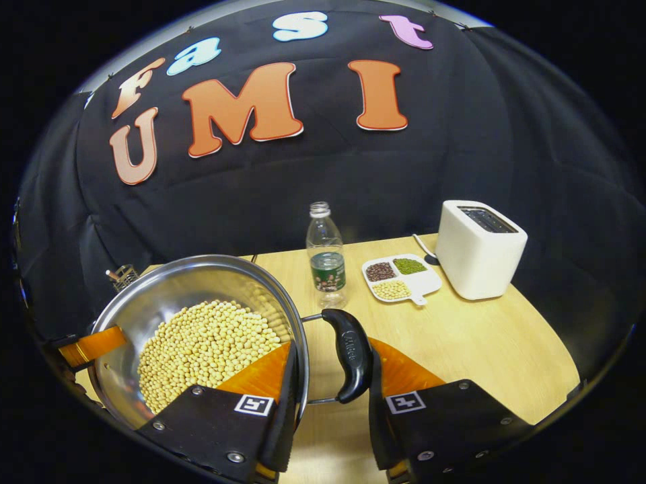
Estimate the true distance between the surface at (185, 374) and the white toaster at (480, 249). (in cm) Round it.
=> 45
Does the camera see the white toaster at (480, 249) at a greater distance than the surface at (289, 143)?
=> no
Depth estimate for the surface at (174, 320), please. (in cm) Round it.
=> 20
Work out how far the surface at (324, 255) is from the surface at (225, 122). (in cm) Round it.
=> 52
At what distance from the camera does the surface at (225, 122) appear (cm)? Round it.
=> 48
